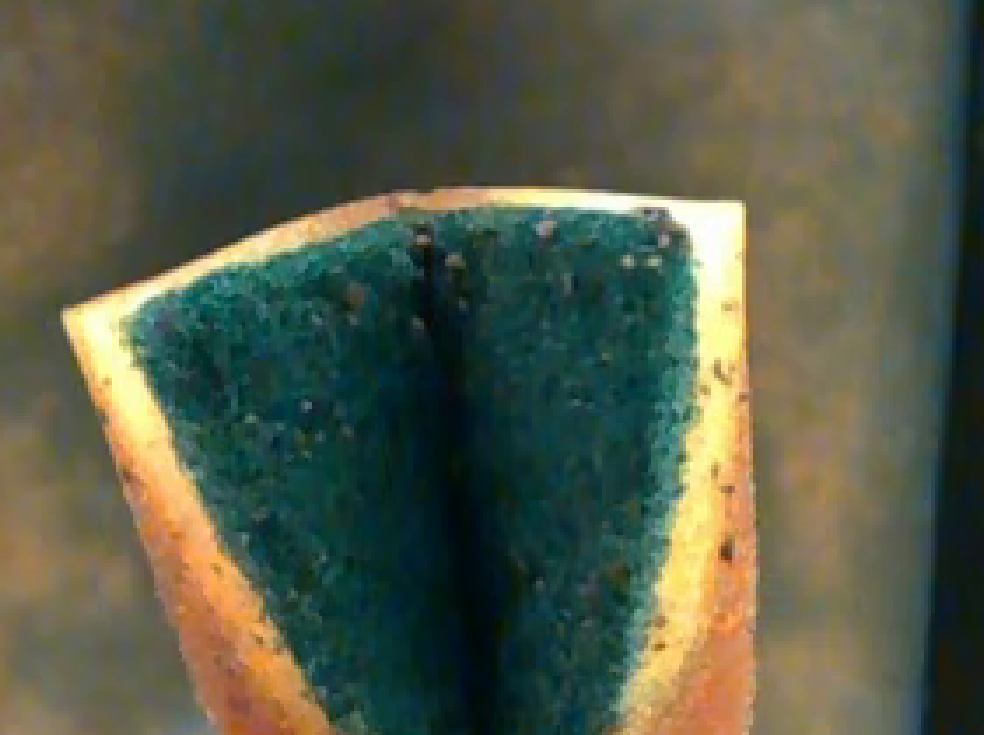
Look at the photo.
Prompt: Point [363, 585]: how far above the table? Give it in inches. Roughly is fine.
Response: 3 in

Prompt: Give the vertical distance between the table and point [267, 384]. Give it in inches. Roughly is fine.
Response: 3 in

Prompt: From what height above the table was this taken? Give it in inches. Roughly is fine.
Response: 7 in

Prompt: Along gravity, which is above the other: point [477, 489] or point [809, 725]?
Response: Point [477, 489]

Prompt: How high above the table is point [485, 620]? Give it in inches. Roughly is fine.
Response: 4 in

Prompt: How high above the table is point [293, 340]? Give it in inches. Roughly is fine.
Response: 3 in

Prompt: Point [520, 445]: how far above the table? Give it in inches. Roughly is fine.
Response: 3 in

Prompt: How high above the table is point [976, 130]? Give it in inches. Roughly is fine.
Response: 0 in

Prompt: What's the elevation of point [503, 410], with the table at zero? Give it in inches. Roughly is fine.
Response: 3 in

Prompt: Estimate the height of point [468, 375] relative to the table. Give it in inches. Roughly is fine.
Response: 3 in

